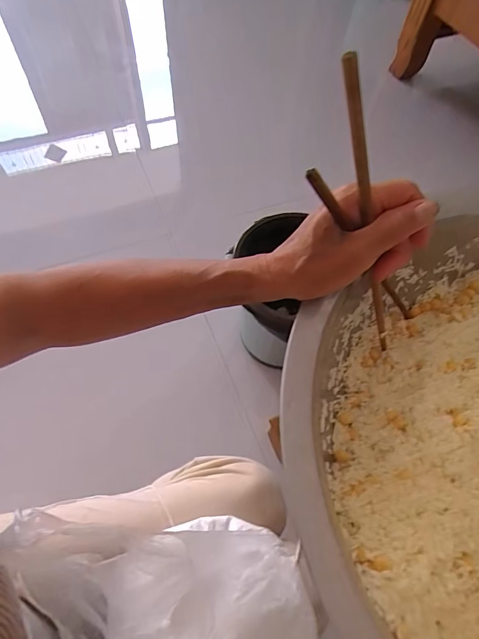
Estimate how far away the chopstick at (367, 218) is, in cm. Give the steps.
Endpoints: (348, 50), (380, 344)
Real size ≈ 19.9 cm
Apparent size = √((380 - 348)² + (344 - 50)²) = 296 px
Focal length ≈ 390 px
Depth = focal length · real size / apparent size = 390 · 19.9 / 296 = 26.2 cm
